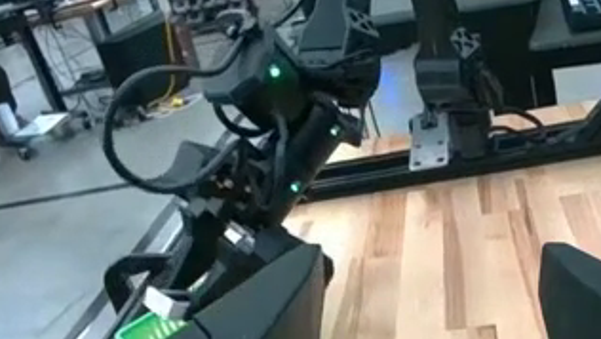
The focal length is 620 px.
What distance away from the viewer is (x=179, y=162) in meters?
0.493

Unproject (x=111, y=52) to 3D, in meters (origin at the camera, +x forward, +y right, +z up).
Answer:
(4.549, -1.320, 0.833)

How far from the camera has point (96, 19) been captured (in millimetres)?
5024

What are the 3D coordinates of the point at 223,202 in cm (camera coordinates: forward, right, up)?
(50.3, -5.9, -2.6)

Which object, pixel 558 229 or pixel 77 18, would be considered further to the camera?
pixel 77 18

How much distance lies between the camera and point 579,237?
582 millimetres

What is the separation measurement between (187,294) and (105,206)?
9.969ft

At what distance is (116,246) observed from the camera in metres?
2.958

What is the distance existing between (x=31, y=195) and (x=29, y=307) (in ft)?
4.420

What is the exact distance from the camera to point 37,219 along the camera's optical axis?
3.515m

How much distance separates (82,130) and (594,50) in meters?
4.453

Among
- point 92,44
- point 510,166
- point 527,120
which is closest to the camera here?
point 510,166

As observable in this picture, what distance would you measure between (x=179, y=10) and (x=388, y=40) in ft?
15.488

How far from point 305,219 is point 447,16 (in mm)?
301

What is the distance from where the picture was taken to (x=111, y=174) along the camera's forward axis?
12.606ft

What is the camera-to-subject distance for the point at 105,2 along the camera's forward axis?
4879mm

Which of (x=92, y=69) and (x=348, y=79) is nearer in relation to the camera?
(x=348, y=79)

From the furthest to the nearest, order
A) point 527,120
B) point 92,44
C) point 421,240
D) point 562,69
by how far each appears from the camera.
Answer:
point 92,44, point 562,69, point 527,120, point 421,240

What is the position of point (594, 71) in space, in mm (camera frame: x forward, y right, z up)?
(969, 490, 163)

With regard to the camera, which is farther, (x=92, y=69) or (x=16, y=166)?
(x=92, y=69)

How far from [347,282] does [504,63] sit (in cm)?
56.3

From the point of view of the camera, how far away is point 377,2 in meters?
1.118

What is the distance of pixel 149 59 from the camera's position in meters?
4.752
